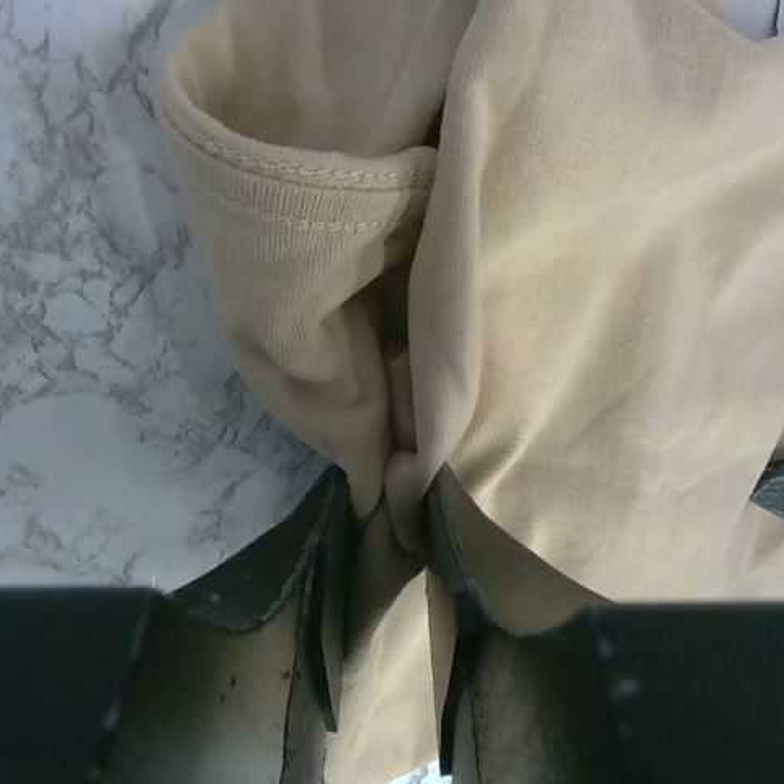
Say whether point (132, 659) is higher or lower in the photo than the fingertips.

In the photo, point (132, 659) appears lower than the fingertips.

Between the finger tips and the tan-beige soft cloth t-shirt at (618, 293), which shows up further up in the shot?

The tan-beige soft cloth t-shirt at (618, 293) is further up in the shot.

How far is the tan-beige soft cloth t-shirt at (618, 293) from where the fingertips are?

The fingertips are 6.9 cm from the tan-beige soft cloth t-shirt at (618, 293).

